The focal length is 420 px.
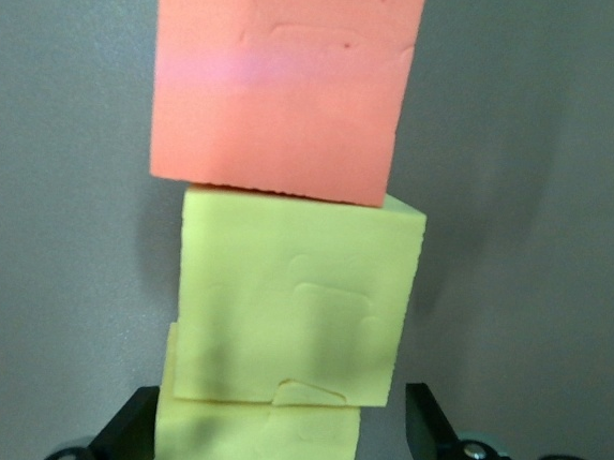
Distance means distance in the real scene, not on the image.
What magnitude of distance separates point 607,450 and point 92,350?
0.847ft

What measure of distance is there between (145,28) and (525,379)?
22.1cm

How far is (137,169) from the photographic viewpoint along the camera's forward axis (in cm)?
15.6

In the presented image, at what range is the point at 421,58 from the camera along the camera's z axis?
0.156m

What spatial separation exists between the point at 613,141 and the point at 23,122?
231mm

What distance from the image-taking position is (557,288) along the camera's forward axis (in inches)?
7.33

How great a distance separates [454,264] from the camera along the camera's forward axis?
178mm

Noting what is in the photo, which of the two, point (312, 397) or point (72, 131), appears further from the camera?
point (72, 131)

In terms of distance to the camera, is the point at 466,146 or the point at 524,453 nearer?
the point at 466,146

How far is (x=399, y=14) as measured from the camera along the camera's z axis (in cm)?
9.7

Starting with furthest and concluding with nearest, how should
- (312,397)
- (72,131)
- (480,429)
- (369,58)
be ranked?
(480,429) > (72,131) > (312,397) > (369,58)

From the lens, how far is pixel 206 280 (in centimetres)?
10.7

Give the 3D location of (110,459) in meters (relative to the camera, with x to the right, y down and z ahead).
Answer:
(-0.053, 0.063, 0.111)

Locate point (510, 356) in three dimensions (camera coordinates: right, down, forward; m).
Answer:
(0.096, 0.060, 0.192)

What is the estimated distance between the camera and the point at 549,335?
19.2 centimetres

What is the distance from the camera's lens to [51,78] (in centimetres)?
14.6

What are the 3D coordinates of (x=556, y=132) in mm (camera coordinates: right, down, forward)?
(102, -40, 168)

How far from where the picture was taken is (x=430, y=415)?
0.123 metres

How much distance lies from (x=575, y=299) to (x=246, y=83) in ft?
0.587

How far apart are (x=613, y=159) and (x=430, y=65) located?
9.1cm

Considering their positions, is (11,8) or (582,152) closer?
(11,8)

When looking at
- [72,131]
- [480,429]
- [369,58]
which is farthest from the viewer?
[480,429]

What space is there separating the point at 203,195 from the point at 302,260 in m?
0.030
